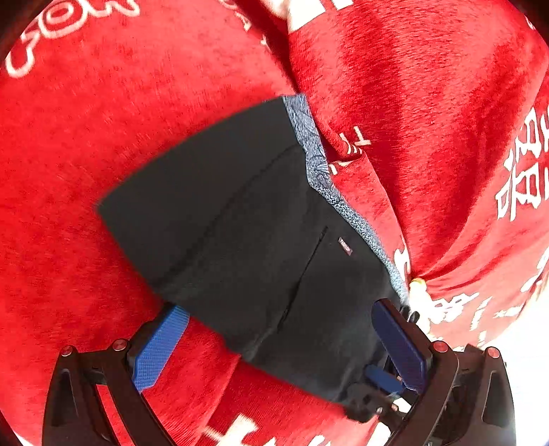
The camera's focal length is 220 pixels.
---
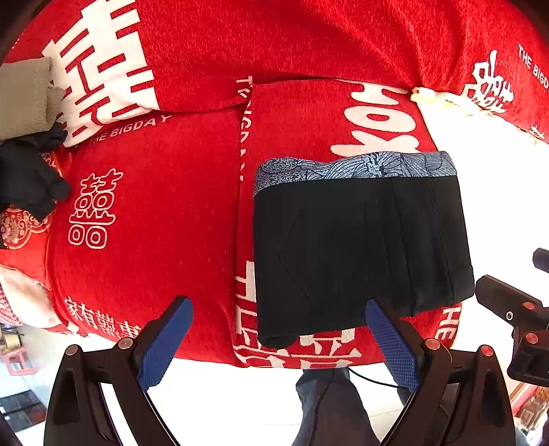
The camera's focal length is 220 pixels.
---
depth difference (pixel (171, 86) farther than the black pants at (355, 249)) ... 11.7cm
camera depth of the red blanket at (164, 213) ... 33.8cm
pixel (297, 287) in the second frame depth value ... 22.1cm
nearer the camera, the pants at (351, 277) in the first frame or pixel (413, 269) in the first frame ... the pants at (351, 277) in the first frame
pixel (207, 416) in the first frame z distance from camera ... 9.5cm
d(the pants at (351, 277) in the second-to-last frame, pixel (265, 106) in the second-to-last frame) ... 15.6cm
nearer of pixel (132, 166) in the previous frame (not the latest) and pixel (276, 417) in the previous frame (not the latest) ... pixel (132, 166) in the previous frame (not the latest)
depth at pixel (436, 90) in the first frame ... 18.1cm
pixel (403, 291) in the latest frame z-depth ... 20.3cm
